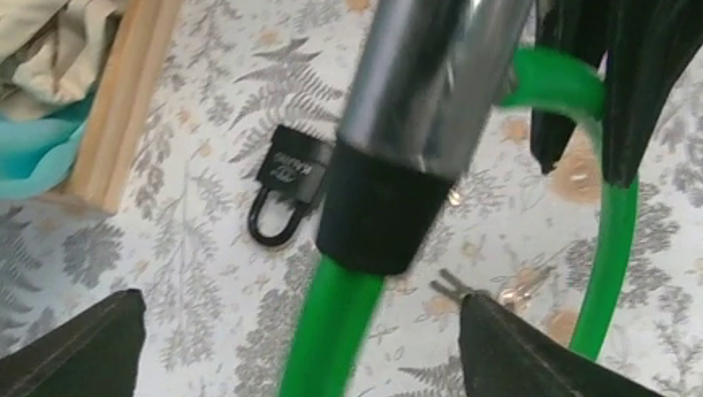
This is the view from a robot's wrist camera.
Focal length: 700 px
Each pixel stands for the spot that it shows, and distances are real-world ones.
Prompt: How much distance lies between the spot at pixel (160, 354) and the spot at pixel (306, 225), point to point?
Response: 15.0 centimetres

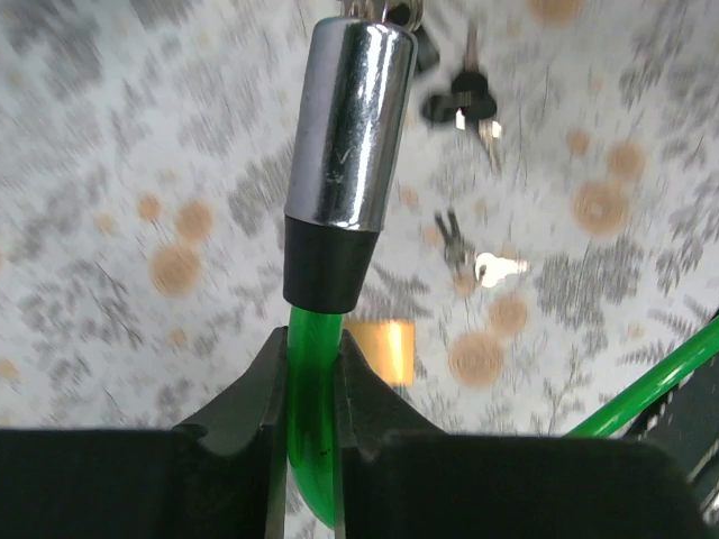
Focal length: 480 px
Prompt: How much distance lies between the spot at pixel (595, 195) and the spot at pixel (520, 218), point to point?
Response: 5.9 centimetres

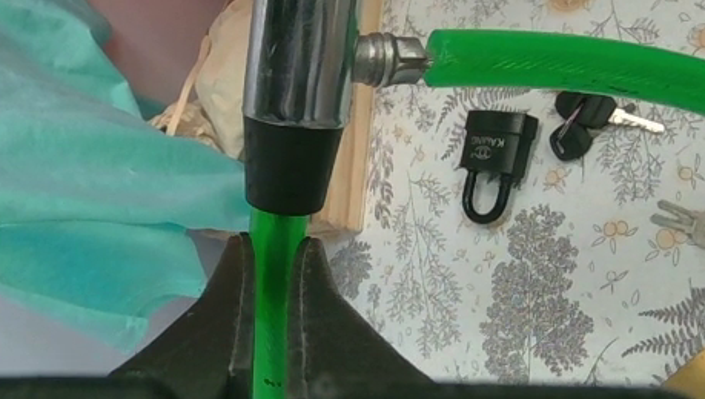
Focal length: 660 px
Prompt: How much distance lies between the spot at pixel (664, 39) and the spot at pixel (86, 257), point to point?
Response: 42.4 centimetres

